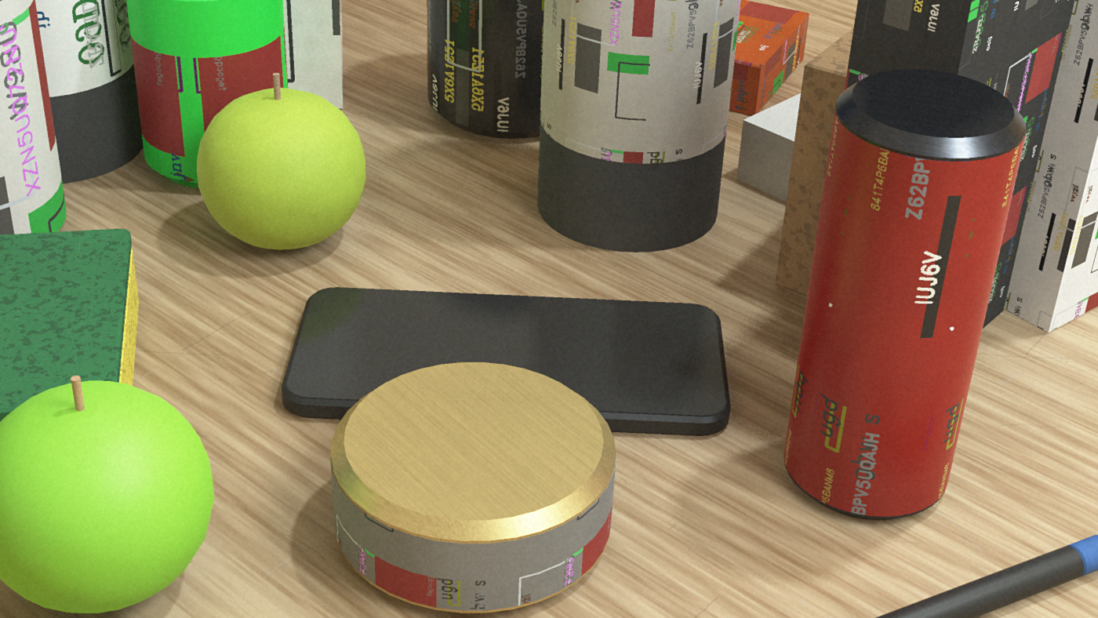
[request] Camera-to-can located at (x=472, y=487) range? Roughly is fine.
[reply] approximately 18 inches
[request] Judging from the image, how far is the can located at (x=472, y=487) from point (x=904, y=405)? Roughly is fine.
[reply] approximately 5 inches
[request] Work out how far the phone located at (x=552, y=337) is from the camera's viewpoint. Roughly is fine.
[reply] approximately 22 inches
[request] Find the distance between point (x=559, y=273) and the camera. Roughly is fine.
[reply] approximately 24 inches
[request] which of point (x=904, y=405) and point (x=153, y=13) does the camera see from farther away
[reply] point (x=153, y=13)
[request] Identify the one closer to the camera: point (x=807, y=263) or point (x=998, y=53).
[reply] point (x=998, y=53)
[request] Checking: how far is point (x=890, y=72) from my camera right now? Roughly is fine.
[reply] approximately 18 inches
